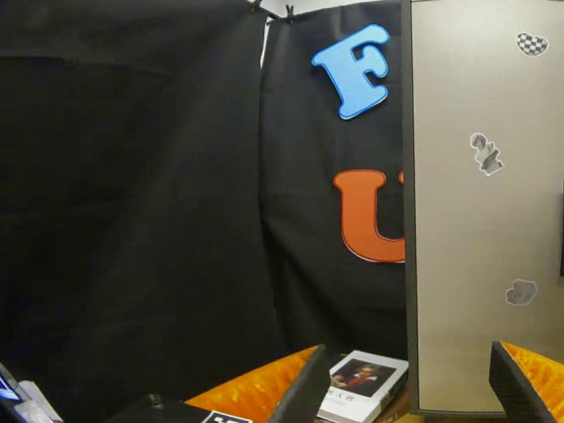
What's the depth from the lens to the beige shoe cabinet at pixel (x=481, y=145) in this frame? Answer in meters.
It's 0.344 meters away.
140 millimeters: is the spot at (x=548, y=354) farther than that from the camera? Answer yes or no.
Yes.
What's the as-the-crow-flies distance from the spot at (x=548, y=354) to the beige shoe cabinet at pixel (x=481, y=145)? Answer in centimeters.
37.8 centimeters or so.
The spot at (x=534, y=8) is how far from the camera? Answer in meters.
The depth is 0.273 meters.
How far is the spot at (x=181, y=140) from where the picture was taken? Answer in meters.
The camera is 0.801 meters from the spot at (x=181, y=140).
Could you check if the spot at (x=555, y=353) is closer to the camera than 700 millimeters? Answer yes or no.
Yes.
